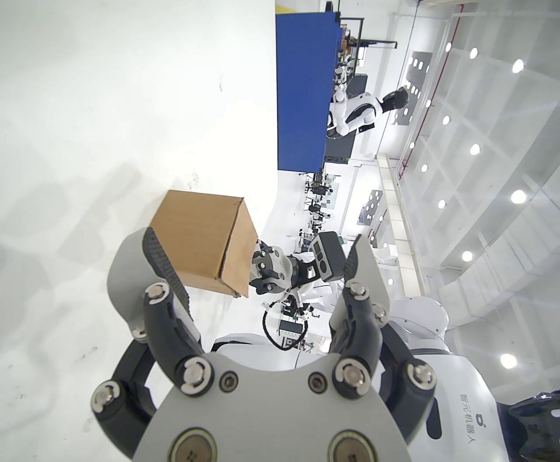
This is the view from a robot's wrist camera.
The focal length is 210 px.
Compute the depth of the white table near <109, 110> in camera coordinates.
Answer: approximately 5.4 in
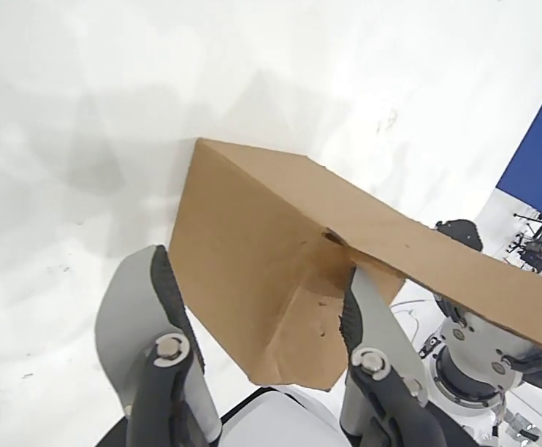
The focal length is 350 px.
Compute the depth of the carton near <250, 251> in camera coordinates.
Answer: approximately 5.7 in
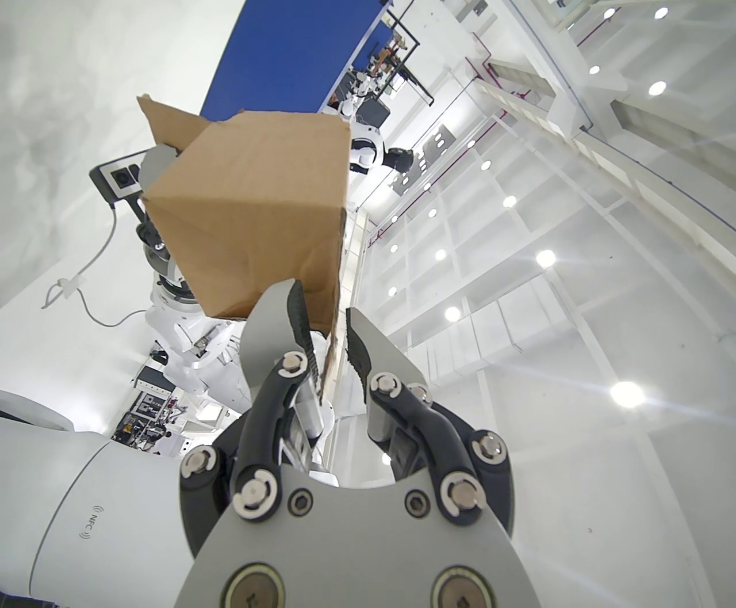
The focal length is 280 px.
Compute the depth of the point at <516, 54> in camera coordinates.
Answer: approximately 227.4 in
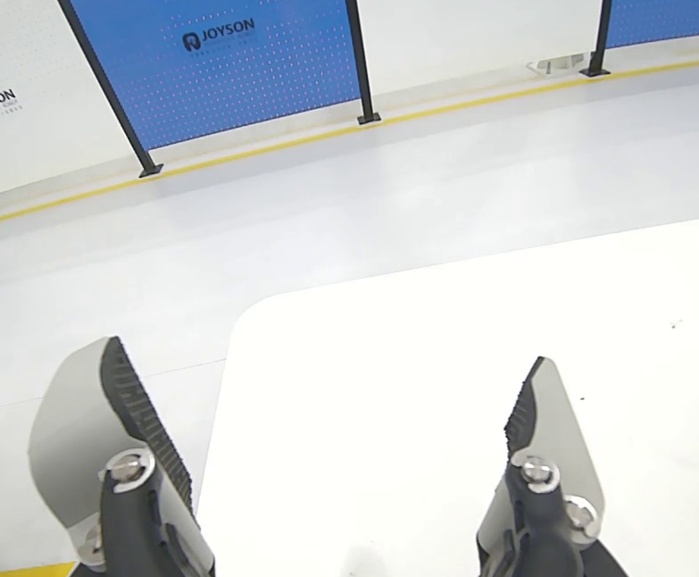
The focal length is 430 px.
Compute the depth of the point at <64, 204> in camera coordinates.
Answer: approximately 103.1 in
